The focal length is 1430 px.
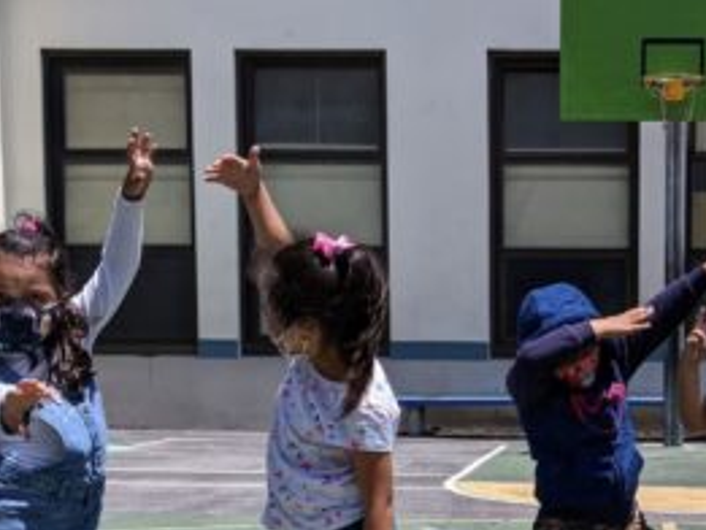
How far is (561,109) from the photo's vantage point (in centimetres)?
1470

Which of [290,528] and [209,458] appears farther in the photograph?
[209,458]

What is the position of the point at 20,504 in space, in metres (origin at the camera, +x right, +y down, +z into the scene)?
(-0.89, 0.64, 3.90)

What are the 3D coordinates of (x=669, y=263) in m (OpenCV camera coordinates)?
(3.04, -0.02, 13.55)

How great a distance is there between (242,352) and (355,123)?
290cm

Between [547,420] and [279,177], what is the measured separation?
12.4m

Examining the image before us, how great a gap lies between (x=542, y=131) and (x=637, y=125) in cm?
107

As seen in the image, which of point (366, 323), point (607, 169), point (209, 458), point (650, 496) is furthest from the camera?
point (607, 169)

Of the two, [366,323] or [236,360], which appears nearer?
[366,323]

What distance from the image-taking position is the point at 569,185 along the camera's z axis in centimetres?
1604

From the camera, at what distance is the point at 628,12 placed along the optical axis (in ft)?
48.2

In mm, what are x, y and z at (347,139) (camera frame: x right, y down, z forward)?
(-46, -1414, 16387)

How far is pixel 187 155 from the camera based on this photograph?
16.5m

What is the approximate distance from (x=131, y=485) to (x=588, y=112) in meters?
6.03

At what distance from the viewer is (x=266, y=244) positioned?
3956 millimetres

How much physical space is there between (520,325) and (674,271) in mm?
9892

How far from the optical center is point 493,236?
631 inches

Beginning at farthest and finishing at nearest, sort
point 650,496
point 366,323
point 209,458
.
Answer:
point 209,458 → point 650,496 → point 366,323

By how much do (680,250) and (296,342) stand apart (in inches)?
436

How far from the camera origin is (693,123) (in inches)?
609

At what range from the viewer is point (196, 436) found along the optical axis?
50.9ft

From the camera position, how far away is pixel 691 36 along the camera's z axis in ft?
47.3

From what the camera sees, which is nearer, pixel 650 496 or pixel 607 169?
pixel 650 496
